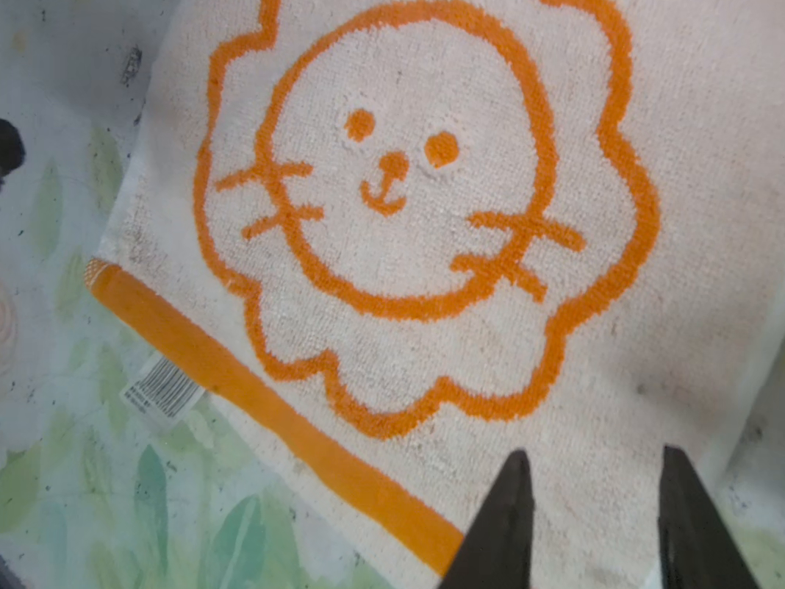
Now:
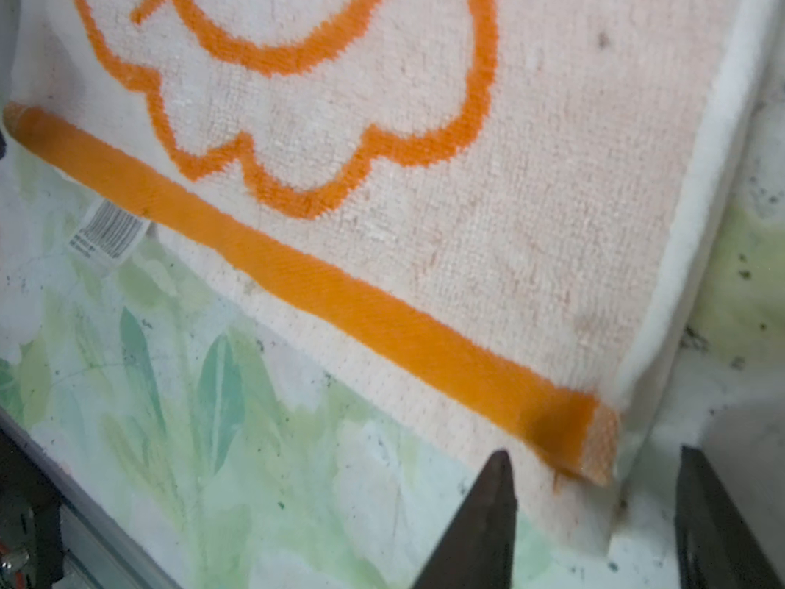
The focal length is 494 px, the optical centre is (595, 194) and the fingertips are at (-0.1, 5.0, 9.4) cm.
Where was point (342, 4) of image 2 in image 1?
[441, 291]
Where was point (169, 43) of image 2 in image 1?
[273, 261]
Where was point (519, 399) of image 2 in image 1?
out of view
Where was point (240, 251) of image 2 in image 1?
[306, 445]
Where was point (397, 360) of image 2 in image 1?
[435, 567]
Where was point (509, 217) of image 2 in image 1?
[550, 479]
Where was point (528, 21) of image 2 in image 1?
[588, 358]
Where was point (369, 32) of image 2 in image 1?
[459, 317]
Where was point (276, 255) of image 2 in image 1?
[343, 461]
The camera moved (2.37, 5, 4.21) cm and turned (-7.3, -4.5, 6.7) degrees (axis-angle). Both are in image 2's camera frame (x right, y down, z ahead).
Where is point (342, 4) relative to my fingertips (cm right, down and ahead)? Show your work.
In image 1: (441, 291)
Lens distortion: small, but non-square pixels can throw off triangulation
Estimated depth ~ 10.9 cm
Right of the camera ~ -5.6 cm
Down from the camera ~ -3.9 cm
Offset = (right, down, depth) - fingertips = (-5.6, -3.9, 10.9) - (-0.1, 5.0, 9.4) = (-5.5, -8.9, 1.5) cm
Between the fingers? no
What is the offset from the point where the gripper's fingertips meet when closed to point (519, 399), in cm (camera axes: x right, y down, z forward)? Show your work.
In image 1: out of view, so can't triangulate
Estimated depth ~ 10.2 cm
Right of the camera ~ -1.6 cm
Down from the camera ~ 3.9 cm
Offset = (right, down, depth) - fingertips = (-1.6, 3.9, 10.2) - (-0.1, 5.0, 9.4) = (-1.5, -1.1, 0.8) cm
Between the fingers? maybe
